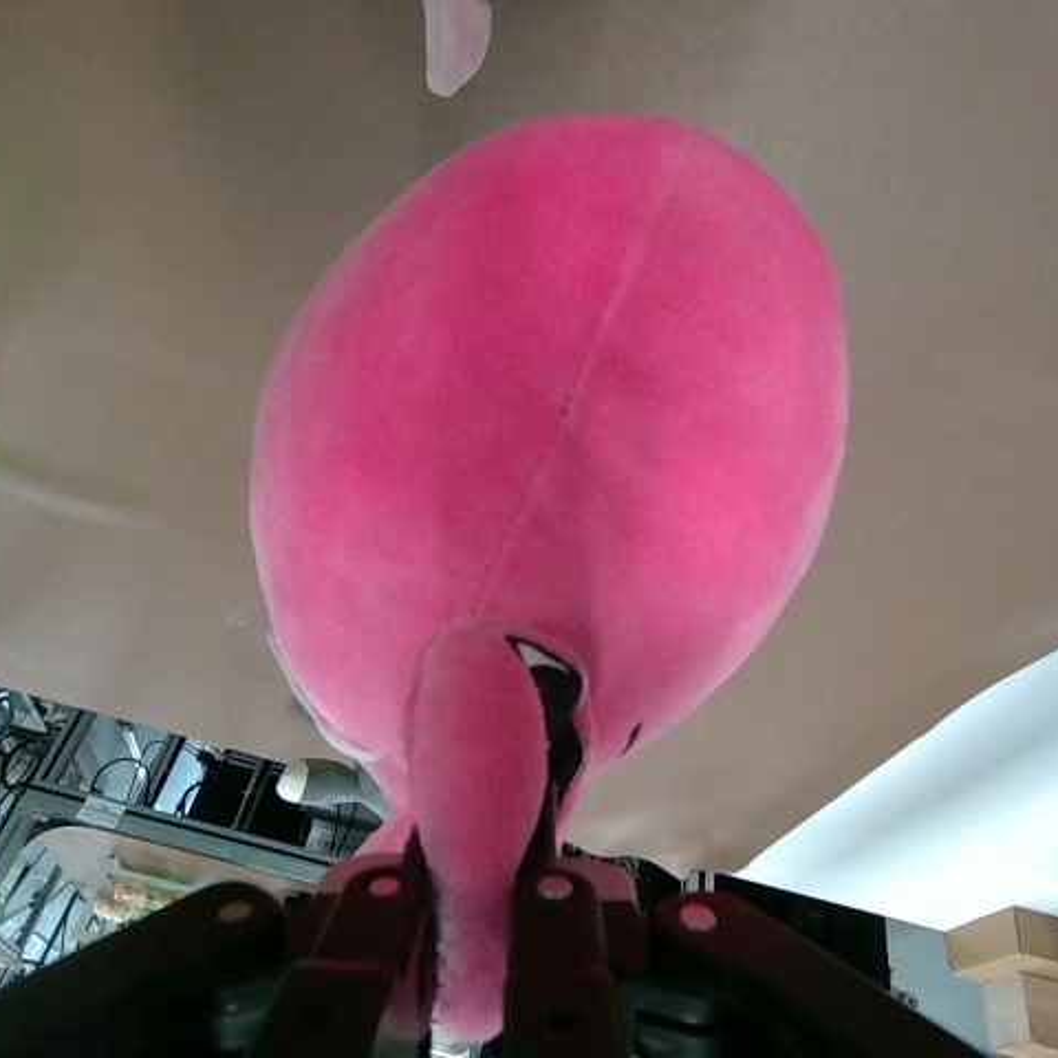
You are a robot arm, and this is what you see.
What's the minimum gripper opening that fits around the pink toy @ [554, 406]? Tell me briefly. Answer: Around 12.3 cm, I'd say.
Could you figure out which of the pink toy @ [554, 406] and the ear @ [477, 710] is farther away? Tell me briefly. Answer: It's the pink toy.
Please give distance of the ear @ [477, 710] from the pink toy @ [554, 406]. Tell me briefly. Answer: ~6.5 cm
